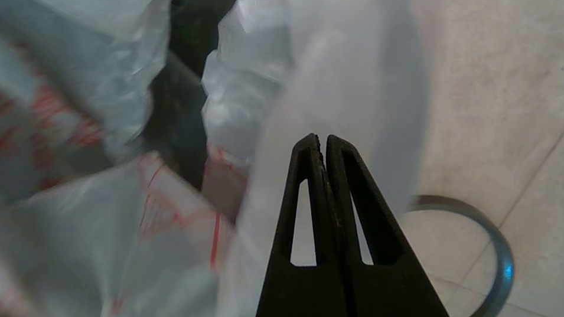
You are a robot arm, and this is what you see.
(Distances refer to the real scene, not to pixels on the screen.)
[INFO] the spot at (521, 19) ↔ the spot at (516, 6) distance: 1.5 centimeters.
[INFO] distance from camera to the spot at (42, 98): 22.8 centimeters.
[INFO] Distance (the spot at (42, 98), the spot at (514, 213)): 53.2 centimeters.
